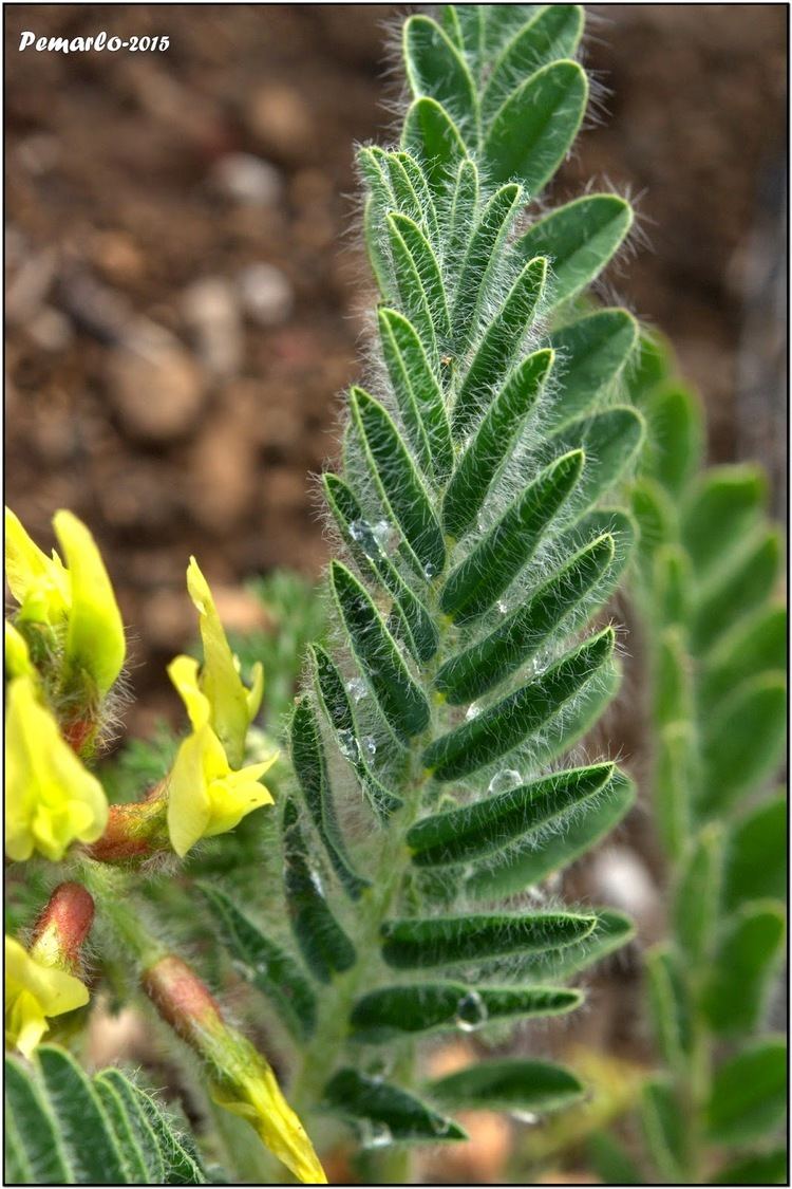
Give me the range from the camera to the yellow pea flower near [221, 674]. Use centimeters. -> Approximately 12.8 centimeters.
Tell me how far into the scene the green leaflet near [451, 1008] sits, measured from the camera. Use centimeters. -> Approximately 14.1 centimeters.
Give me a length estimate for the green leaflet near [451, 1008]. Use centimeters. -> Approximately 1.7 centimeters.
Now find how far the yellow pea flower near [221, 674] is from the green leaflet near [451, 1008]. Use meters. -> Approximately 0.032 meters.
